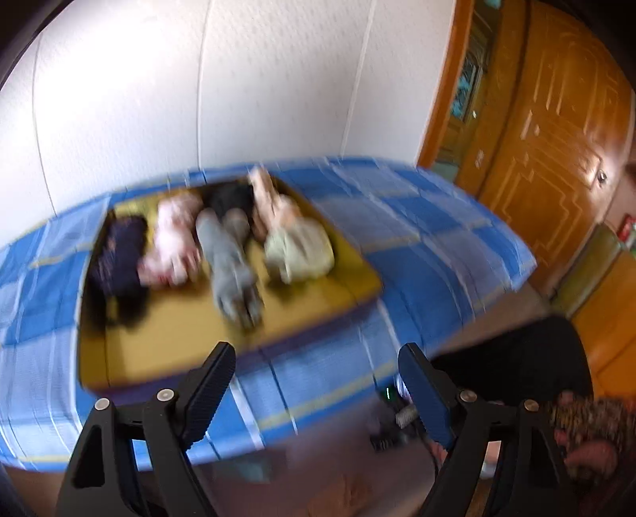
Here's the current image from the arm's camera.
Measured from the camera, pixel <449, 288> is 335mm away.
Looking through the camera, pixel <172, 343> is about 208mm away.
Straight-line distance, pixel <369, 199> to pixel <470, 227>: 259mm.
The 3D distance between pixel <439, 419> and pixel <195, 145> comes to 603mm.
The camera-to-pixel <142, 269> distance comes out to 226mm.
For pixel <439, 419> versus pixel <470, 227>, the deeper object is pixel <470, 227>.
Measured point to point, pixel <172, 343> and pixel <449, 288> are 373mm apart.
